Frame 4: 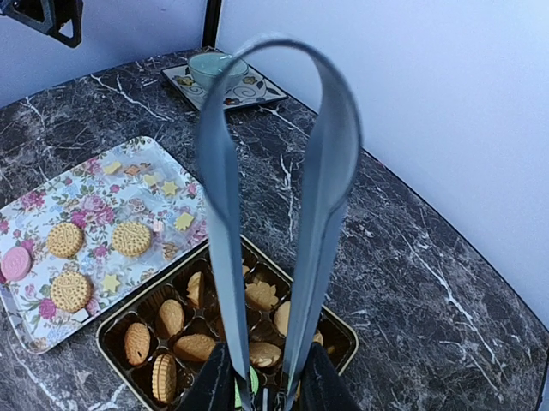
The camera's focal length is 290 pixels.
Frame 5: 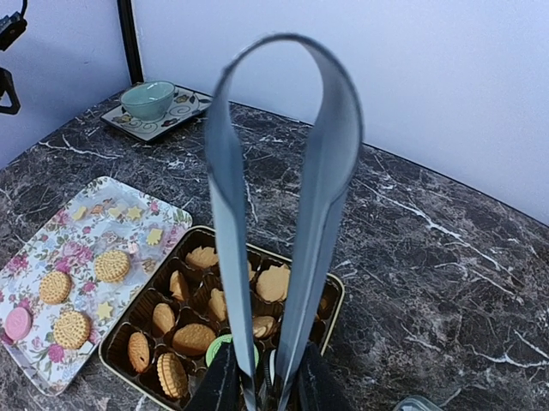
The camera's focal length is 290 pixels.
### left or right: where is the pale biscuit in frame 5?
left

